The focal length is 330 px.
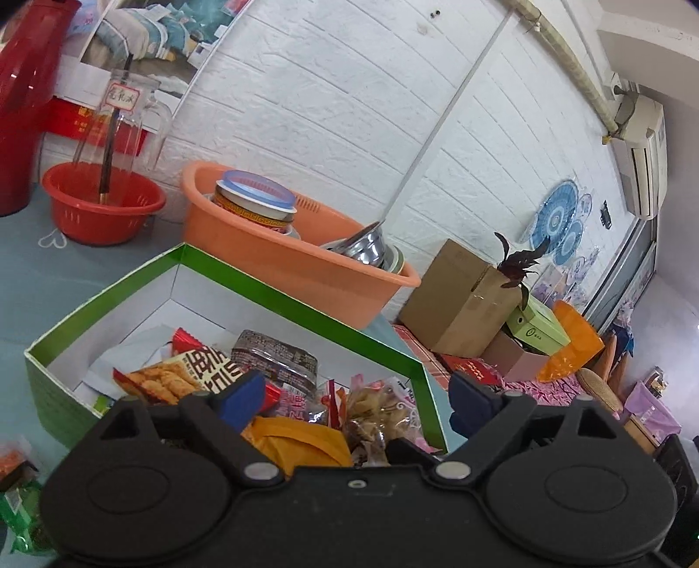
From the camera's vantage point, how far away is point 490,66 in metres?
0.53

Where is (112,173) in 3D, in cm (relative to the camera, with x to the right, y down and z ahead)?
(-32.3, -16.5, 31.2)

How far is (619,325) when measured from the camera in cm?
219.9

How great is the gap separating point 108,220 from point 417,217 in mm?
599

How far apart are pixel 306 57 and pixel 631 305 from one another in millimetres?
3238

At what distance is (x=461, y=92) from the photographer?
0.55 m

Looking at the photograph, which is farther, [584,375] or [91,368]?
[584,375]

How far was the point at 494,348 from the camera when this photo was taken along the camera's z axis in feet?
2.89

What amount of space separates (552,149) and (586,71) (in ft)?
0.95

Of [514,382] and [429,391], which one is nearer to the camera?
[429,391]

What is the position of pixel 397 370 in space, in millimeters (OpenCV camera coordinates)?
(41, 74, 334)

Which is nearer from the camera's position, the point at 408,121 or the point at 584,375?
the point at 408,121

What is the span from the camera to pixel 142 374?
0.448 ft

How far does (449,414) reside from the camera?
407mm

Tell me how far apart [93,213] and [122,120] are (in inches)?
5.44

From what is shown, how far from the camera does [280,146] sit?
1.574 ft

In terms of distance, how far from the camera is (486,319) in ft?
2.60

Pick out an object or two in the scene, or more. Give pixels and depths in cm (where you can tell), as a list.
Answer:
- pink peanut packet (382, 403)
- red basket (101, 209): 25.1 cm
- open green box (284, 301): 30.4 cm
- orange basin (284, 261): 31.3 cm
- red-orange snack bag (183, 375): 15.2 cm
